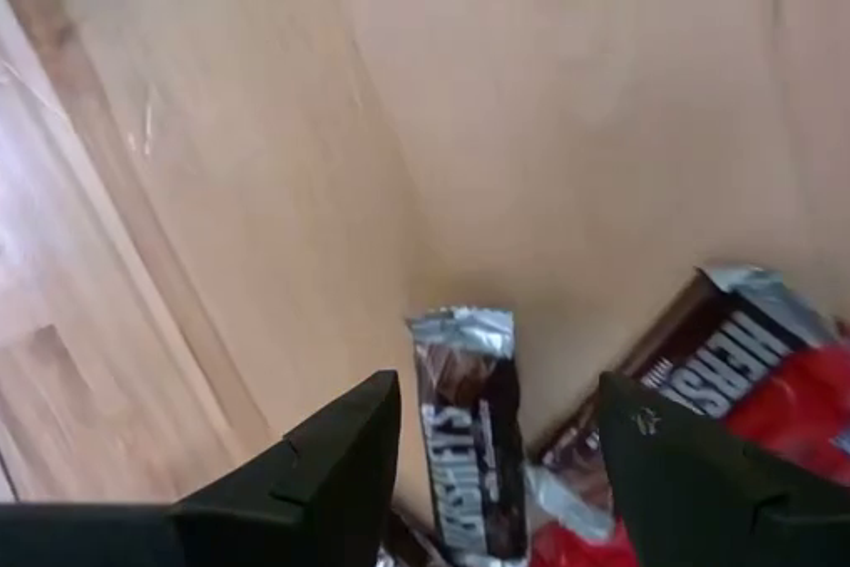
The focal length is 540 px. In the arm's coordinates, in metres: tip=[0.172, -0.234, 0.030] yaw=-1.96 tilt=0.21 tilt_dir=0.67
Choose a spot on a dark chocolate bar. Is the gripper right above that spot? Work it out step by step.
Dark chocolate bar: pixel (464, 335)
Going straight down, the gripper lands at: (516, 350)
Error right in the picture ~ -0.013 m
Error up in the picture ~ 0.003 m
Picture right, in the arm's axes = (cos(yaw), sin(yaw)) = (cos(-1.96), sin(-1.96)) = (-0.379, -0.925)
Picture up, in the arm's axes = (-sin(yaw), cos(yaw)) = (0.925, -0.379)
Move = error right * picture right + error up * picture up = -0.013 * (-0.379, -0.925) + 0.003 * (0.925, -0.379) = (0.008, 0.011) m
Target = tip + move = (0.172, -0.234) + (0.008, 0.011) = (0.180, -0.223) m
Length of the move = sqrt(0.008**2 + 0.011**2) = 0.014 m
Lined up (within 0.02 m)? 0.014 < 0.02, so yes
